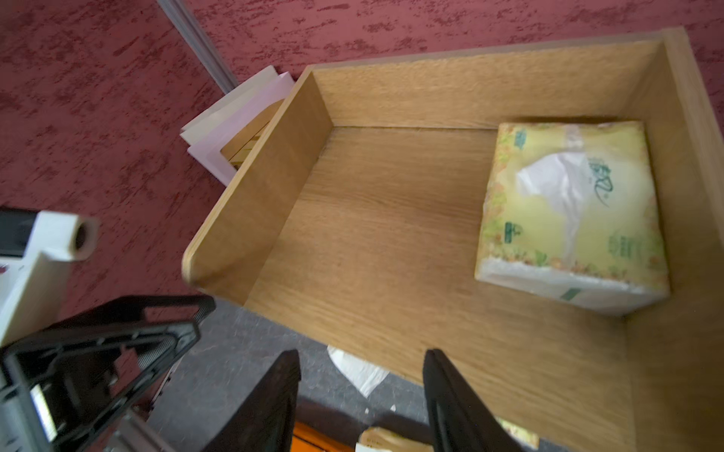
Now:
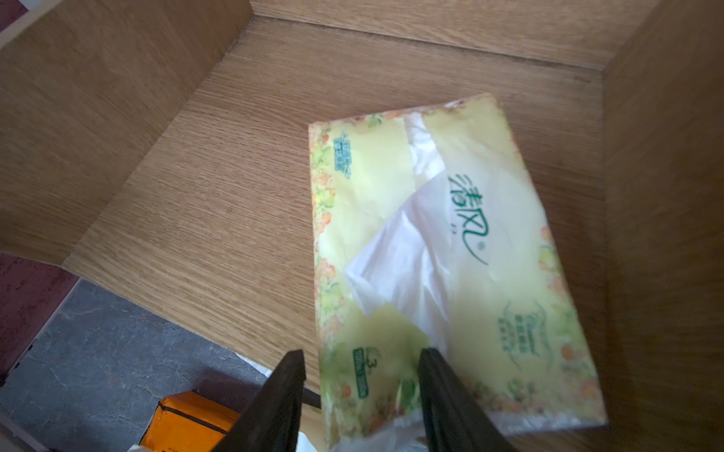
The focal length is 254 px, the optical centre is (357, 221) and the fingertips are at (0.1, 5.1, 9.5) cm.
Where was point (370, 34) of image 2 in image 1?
[417, 128]
